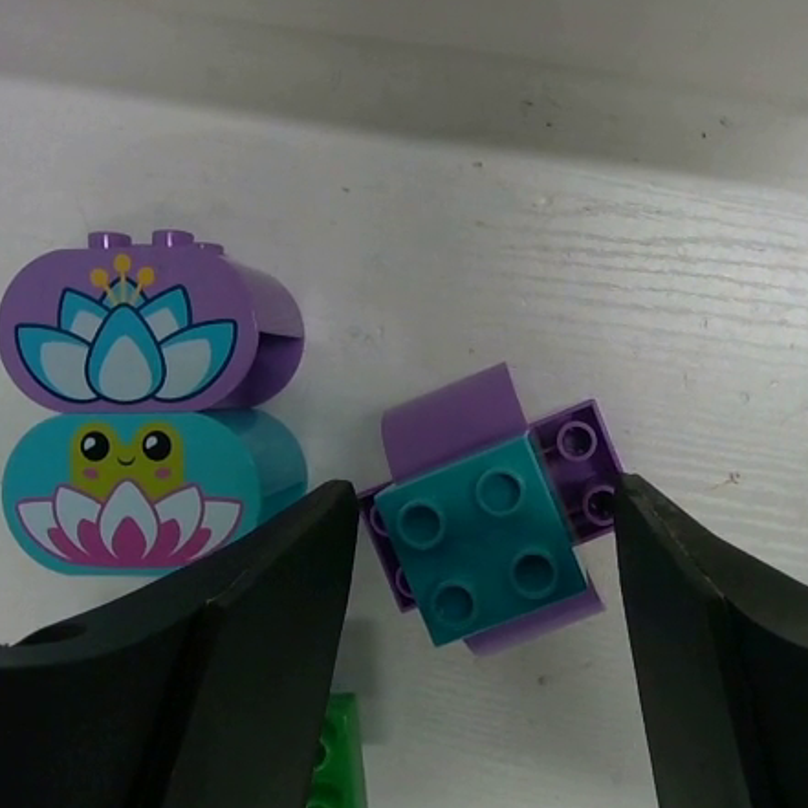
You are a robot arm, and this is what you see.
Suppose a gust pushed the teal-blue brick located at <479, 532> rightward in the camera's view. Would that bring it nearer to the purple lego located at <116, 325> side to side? no
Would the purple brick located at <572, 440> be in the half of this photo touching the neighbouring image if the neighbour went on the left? no
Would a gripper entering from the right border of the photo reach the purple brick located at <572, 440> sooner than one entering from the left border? yes
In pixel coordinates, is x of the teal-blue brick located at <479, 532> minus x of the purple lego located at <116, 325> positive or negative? positive
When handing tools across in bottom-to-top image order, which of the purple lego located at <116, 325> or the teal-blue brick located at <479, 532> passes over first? the teal-blue brick
